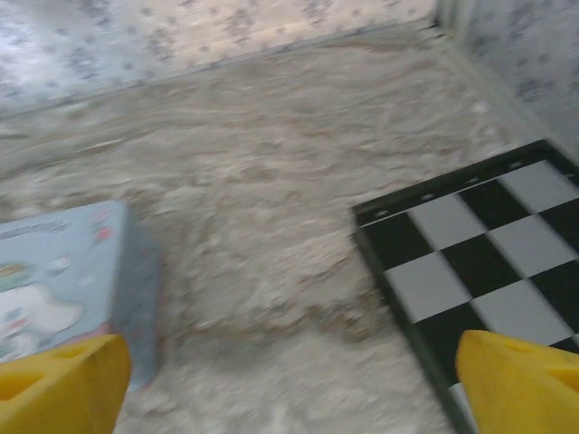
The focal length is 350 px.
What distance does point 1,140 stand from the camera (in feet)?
1.560

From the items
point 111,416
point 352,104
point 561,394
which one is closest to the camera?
point 561,394

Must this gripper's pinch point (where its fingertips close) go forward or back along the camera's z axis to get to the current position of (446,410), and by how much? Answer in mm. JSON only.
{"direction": "forward", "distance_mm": 123}

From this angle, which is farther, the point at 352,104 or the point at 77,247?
the point at 352,104

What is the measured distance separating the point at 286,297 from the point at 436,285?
4.56 inches

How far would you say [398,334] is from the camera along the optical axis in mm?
259

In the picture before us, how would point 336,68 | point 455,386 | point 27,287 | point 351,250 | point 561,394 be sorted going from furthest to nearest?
point 336,68 > point 351,250 > point 27,287 > point 455,386 > point 561,394

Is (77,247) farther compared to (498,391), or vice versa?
(77,247)

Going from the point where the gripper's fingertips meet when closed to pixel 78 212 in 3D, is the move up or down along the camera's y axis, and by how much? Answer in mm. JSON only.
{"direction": "up", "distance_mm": 40}

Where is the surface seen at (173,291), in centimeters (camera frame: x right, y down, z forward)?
(-10.1, 6.4, 30.4)

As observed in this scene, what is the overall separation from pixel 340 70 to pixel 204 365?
39.1cm

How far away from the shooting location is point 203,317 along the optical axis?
28.6 cm

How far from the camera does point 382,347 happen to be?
0.255 meters

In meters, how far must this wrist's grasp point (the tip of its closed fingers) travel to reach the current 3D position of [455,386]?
0.152

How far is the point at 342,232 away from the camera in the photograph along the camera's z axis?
0.317 m

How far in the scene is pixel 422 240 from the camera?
0.255 m

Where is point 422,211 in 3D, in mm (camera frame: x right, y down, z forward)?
(101, -5, 271)

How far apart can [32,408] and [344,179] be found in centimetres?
31.7

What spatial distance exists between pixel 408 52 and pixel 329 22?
0.438 feet

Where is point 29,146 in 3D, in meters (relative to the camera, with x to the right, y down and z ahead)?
(-0.343, -0.094, 0.459)

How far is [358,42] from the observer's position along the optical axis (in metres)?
0.501

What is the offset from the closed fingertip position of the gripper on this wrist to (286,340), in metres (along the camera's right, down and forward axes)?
(-0.004, 0.058, 0.174)

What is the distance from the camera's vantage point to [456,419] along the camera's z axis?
0.668ft

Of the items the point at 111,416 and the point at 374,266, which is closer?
the point at 111,416

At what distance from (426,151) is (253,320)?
0.788ft

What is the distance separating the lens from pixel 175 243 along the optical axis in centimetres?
33.4

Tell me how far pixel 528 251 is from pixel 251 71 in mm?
404
